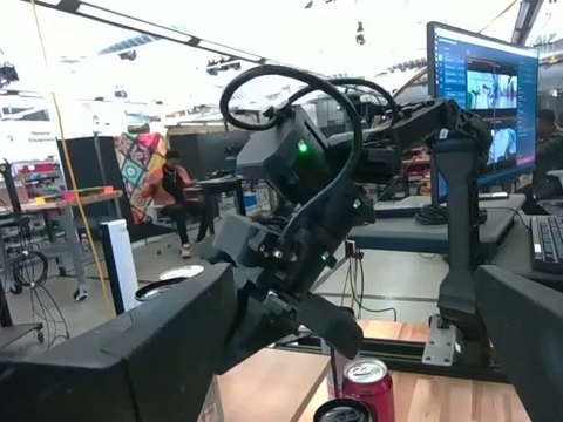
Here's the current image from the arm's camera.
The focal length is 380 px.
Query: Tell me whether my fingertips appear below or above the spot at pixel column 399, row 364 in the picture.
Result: The fingertips appear above the spot at pixel column 399, row 364 in the picture.
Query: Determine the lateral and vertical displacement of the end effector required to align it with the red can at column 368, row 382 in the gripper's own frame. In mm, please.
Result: The gripper should go 46 millimeters to the right and 291 millimeters down.
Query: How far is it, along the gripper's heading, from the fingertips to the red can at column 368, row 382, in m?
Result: 0.264 meters ahead.
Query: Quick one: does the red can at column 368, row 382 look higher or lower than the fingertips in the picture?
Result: In the picture, the red can at column 368, row 382 appears lower than the fingertips.
